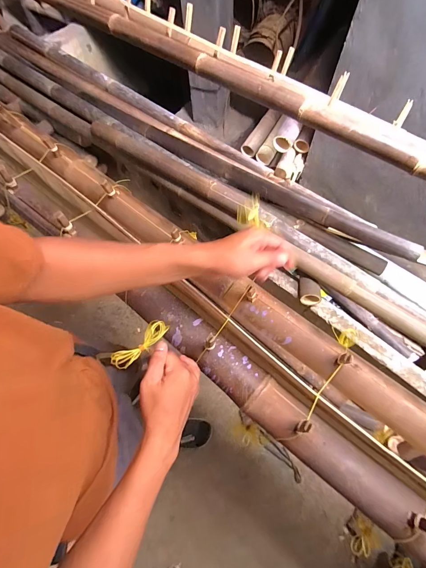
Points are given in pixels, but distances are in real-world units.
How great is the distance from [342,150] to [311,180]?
23.1 centimetres

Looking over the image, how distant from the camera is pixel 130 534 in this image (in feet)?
1.226

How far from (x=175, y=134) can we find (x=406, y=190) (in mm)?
1082

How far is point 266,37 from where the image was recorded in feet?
4.787

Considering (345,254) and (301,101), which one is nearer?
(301,101)

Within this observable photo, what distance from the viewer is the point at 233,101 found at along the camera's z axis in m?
2.105

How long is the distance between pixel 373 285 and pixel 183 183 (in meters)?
0.854

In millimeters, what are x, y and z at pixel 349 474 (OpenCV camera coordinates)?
(202, 275, 449)

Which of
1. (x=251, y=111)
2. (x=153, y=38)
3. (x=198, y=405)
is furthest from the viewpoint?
(x=251, y=111)

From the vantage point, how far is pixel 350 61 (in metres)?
0.826

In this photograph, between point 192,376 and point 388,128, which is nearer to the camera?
point 192,376

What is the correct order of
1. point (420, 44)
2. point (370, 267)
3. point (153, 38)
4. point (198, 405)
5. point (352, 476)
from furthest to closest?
1. point (198, 405)
2. point (370, 267)
3. point (153, 38)
4. point (420, 44)
5. point (352, 476)

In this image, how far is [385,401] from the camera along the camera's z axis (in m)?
0.480

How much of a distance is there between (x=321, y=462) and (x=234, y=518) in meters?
1.050

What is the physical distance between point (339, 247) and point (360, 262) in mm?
99

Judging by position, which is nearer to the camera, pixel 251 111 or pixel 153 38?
pixel 153 38

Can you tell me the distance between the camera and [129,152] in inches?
50.37

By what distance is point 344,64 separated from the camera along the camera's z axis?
0.842m

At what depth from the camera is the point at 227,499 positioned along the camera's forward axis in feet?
4.293

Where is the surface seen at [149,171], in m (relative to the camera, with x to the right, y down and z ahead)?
(-0.275, -0.503, 1.282)

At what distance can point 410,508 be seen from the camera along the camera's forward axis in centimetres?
42.9

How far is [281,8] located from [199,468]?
2382 millimetres

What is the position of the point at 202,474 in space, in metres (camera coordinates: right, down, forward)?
(-0.036, 0.802, 1.360)
